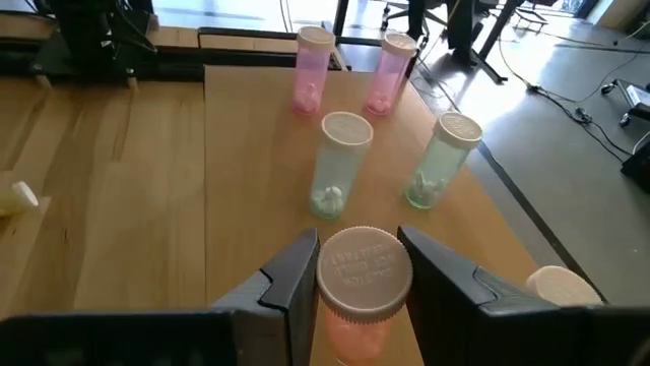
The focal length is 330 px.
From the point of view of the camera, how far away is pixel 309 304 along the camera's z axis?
0.264 feet

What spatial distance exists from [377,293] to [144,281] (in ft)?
0.947

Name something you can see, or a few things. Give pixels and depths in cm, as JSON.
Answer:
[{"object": "red-orange bottle", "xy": [363, 272], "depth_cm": 8.5}]

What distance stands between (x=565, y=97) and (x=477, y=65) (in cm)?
74.5

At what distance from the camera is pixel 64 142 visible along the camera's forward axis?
0.382m

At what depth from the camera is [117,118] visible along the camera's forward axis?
0.426 metres

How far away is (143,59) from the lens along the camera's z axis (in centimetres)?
48.9

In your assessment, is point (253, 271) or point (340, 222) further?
point (340, 222)

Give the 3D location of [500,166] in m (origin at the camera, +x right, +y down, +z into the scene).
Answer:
(0.982, -0.099, 1.916)

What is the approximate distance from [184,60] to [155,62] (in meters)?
0.045

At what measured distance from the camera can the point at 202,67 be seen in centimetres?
52.0

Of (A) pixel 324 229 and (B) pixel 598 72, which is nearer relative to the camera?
(A) pixel 324 229

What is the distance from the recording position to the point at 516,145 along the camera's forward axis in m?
2.098

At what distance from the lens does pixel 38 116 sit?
40.2cm

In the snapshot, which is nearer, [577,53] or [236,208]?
[236,208]

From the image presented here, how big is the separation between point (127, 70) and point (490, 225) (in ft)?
1.624

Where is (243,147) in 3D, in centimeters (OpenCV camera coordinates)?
(-6.1, -2.4, 22.8)

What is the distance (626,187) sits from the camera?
2.018 meters
